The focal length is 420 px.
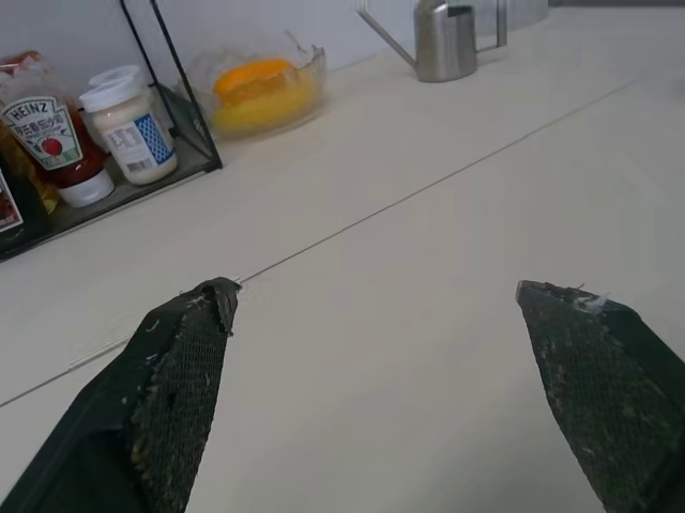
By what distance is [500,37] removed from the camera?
53.6 cm

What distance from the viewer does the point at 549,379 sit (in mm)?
88

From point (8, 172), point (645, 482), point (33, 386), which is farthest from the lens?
point (8, 172)

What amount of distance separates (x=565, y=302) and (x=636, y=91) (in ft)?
1.444

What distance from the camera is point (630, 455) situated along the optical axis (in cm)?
6.4

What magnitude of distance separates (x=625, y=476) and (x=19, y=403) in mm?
301

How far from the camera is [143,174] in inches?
18.18

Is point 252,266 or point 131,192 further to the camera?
point 131,192

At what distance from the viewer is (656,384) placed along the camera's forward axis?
0.060 m

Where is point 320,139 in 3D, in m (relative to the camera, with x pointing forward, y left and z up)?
(0.474, 0.026, 0.133)

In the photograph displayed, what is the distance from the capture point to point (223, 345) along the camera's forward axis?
9.7 cm

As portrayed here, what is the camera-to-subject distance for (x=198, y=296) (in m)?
0.088

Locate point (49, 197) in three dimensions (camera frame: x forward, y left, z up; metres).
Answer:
(0.456, 0.322, 0.066)

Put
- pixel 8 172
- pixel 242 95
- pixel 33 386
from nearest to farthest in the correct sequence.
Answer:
1. pixel 33 386
2. pixel 8 172
3. pixel 242 95

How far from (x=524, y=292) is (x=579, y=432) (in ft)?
0.111

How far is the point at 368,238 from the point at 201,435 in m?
0.228

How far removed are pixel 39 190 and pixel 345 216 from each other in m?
0.348

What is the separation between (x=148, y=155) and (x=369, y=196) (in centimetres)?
26.2

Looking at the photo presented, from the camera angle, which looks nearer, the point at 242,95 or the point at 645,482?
the point at 645,482

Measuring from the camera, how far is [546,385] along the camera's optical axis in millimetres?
89

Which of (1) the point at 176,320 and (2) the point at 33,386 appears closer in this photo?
(1) the point at 176,320

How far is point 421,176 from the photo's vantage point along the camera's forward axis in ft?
1.165

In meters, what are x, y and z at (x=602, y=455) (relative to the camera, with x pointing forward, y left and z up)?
(0.071, -0.044, -0.034)
